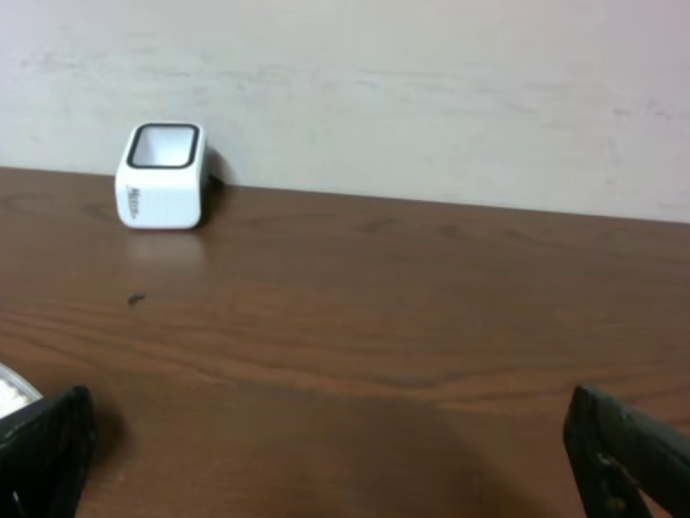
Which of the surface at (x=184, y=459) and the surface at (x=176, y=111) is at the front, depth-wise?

surface at (x=184, y=459)

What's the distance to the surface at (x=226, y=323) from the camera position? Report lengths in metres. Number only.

0.379

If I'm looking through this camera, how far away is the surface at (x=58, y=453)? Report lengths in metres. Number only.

0.080

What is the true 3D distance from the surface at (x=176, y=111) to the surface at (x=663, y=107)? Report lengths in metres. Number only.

0.582

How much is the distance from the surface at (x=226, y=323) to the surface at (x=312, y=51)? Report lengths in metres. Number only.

0.341

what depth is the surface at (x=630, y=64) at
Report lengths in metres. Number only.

0.526

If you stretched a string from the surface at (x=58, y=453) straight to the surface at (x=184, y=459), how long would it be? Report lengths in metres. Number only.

0.213

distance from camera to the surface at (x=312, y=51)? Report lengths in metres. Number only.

0.540

